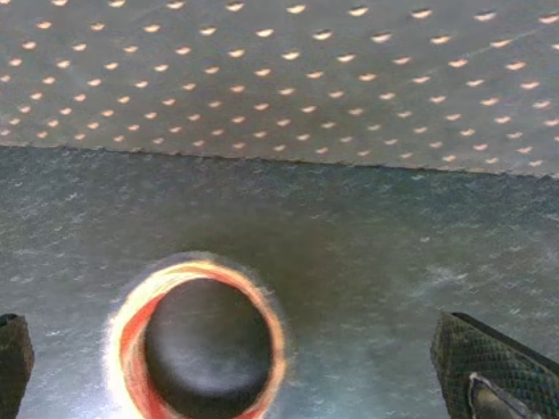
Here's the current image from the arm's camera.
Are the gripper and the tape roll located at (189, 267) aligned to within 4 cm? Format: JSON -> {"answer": false}
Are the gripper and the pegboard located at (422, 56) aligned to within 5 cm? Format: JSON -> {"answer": false}
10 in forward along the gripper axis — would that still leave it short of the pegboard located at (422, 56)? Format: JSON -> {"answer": false}
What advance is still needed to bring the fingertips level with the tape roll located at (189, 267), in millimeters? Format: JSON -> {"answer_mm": 110}
